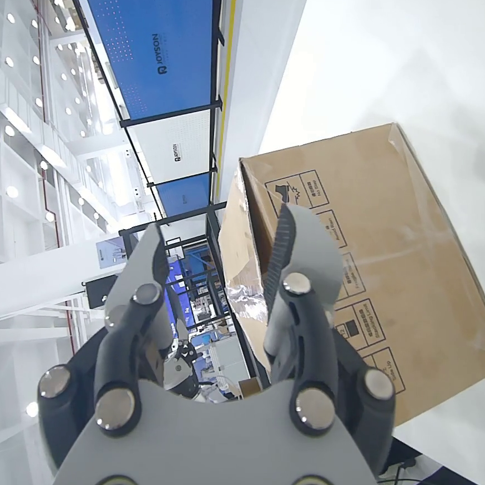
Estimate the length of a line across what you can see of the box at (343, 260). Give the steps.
Actual size ≈ 22.8 cm
Edge pixels: (285, 148), (422, 413)
Size in the image = √((422 − 285)² + (413 − 148)²) = 298 px
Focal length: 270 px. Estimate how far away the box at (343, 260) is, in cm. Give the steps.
Distance = focal length × actual size ÷ size in the image = 270 × 22.8 ÷ 298 = 20.7 cm
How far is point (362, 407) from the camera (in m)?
0.06
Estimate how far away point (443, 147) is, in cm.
22.0
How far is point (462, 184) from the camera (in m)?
0.21
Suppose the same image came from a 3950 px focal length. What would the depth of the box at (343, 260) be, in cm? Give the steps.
Distance = focal length × actual size ÷ size in the image = 3950 × 22.8 ÷ 298 = 302.2 cm
